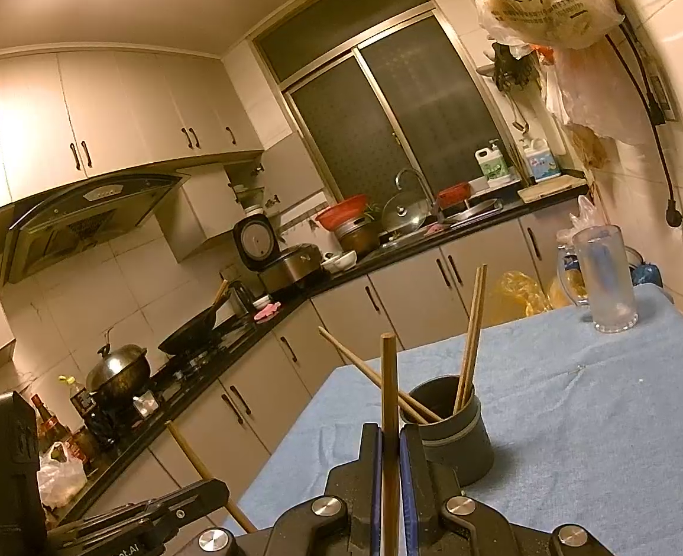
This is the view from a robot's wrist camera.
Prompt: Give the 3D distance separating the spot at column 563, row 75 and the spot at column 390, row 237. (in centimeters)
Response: 163.2 cm

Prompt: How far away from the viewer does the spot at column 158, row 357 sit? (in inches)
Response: 61.9 in

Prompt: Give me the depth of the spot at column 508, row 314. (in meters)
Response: 0.844 m

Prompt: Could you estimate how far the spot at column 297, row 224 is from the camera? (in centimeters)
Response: 237.3 cm

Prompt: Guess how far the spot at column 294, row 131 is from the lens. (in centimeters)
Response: 218.9 cm

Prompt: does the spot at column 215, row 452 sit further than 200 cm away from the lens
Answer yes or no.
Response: no

